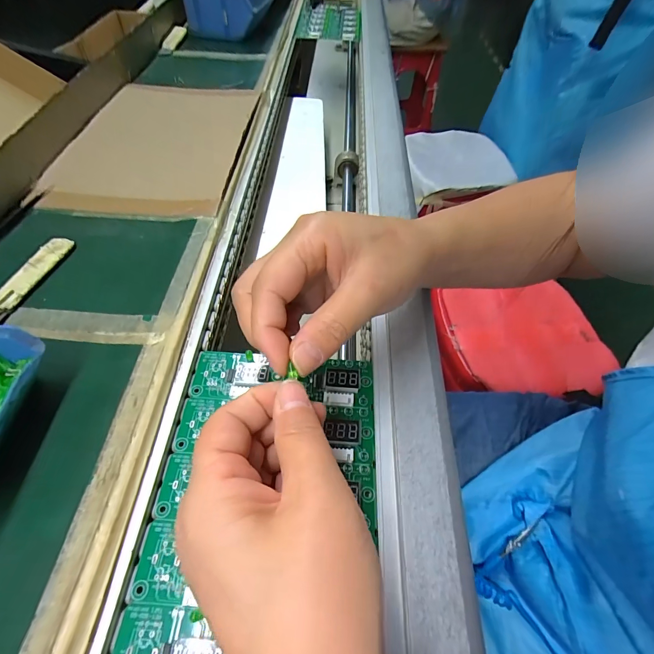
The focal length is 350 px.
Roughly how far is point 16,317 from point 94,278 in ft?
0.194

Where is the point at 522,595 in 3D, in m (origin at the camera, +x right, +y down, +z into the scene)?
(0.168, 0.230, 0.300)

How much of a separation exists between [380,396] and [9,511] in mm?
223

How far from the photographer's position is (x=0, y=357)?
0.208 metres

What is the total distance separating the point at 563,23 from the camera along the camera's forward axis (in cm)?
71.9

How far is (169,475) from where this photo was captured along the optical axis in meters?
0.206

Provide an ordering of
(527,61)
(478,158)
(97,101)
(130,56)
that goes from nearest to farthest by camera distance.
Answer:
1. (97,101)
2. (130,56)
3. (527,61)
4. (478,158)

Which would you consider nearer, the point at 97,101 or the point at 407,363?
the point at 407,363

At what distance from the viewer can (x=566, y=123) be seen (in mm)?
757

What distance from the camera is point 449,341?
63.7cm

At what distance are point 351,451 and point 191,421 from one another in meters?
0.105

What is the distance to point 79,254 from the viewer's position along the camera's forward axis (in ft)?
0.981

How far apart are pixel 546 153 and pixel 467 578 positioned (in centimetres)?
95.9

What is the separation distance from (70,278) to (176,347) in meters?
0.125

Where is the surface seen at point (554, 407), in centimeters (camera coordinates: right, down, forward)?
(26.5, 9.4, 41.1)

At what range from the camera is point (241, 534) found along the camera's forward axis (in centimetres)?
10.9

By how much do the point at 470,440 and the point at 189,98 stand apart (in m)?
0.578

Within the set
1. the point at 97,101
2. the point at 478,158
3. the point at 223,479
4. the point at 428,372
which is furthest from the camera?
the point at 478,158

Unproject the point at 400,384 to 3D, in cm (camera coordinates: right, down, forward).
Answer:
(4.9, 3.9, 23.7)

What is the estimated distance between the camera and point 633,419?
0.212m

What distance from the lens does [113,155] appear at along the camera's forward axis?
21.58 inches

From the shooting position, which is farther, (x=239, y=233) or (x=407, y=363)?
(x=239, y=233)

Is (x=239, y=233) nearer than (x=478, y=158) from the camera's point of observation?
Yes
